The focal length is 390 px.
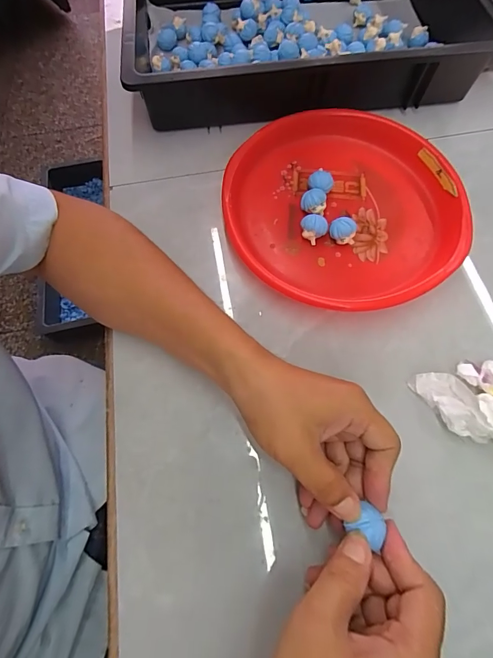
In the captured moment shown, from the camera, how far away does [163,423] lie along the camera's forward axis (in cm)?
37.6

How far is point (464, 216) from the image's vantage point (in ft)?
1.284

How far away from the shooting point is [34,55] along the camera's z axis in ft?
4.622

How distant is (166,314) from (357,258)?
21.2cm

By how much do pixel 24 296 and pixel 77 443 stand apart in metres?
0.855

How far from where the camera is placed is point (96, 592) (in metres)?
0.493

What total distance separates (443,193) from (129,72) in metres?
0.369

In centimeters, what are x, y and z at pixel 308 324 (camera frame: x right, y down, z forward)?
(6.1, -1.1, 39.9)

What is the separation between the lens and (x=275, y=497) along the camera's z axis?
14.12 inches

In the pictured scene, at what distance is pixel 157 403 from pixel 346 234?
24.8 centimetres

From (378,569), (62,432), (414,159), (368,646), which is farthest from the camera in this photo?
(62,432)

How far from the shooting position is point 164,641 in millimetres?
329

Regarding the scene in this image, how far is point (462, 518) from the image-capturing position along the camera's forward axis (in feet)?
1.146

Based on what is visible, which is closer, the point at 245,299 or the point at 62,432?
the point at 245,299

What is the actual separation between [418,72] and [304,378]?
37.9 centimetres

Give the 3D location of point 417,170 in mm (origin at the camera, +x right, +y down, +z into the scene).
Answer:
(197, -188, 433)

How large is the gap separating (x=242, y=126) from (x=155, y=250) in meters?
0.236

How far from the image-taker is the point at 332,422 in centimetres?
30.0

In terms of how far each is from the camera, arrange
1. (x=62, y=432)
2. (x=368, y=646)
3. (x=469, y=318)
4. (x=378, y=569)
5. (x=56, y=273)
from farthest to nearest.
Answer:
1. (x=62, y=432)
2. (x=469, y=318)
3. (x=56, y=273)
4. (x=378, y=569)
5. (x=368, y=646)

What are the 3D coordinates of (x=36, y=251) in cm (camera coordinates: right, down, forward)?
(-18.8, -7.3, 33.6)

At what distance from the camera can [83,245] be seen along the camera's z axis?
34.1 centimetres

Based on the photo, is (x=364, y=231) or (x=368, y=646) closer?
(x=368, y=646)

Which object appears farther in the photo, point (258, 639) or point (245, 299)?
point (245, 299)
